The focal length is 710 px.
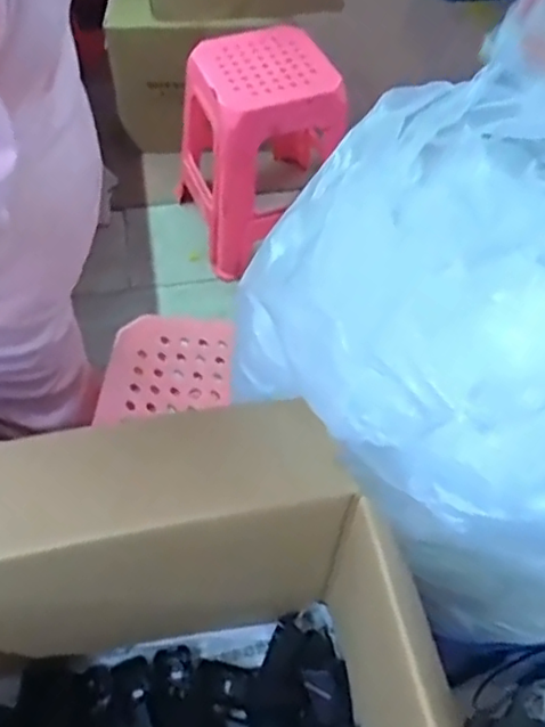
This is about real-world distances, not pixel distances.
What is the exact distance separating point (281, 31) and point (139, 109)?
55.7cm

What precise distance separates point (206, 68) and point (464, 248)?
1.083 metres

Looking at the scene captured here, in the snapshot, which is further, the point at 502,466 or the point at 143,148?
the point at 143,148

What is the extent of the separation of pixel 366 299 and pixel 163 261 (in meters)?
1.288

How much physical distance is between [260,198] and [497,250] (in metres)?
1.368

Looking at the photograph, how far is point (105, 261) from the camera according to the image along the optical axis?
1844 millimetres

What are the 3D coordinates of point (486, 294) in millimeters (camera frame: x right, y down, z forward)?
(209, -68, 702)

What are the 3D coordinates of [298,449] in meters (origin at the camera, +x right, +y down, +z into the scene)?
(0.024, 0.082, 0.691)

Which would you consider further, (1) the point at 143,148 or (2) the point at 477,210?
(1) the point at 143,148

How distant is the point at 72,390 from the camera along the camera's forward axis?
41.66 inches

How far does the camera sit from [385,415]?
630mm

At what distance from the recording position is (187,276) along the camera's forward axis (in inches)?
72.90

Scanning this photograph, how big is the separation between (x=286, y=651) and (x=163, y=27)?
5.431ft

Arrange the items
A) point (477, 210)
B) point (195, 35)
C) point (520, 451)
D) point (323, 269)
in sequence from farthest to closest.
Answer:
1. point (195, 35)
2. point (477, 210)
3. point (323, 269)
4. point (520, 451)

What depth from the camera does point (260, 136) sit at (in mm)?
1592

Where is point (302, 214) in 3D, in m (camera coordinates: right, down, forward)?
(0.034, -0.165, 0.780)

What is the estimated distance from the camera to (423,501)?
699 millimetres

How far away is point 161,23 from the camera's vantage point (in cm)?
190.4

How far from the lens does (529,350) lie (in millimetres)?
615

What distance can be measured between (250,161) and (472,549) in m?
1.143

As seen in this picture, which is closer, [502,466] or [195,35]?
[502,466]

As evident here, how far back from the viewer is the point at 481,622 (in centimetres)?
91.3

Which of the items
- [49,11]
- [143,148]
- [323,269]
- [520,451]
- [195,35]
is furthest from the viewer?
[143,148]
